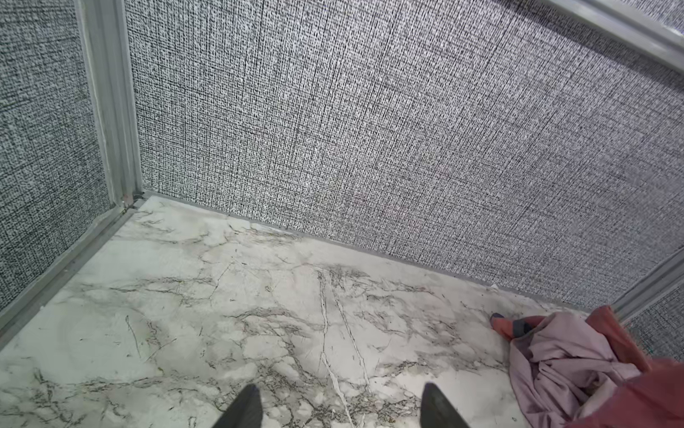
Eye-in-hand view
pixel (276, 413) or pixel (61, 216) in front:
pixel (276, 413)
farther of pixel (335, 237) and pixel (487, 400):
pixel (335, 237)
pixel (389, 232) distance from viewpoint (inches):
25
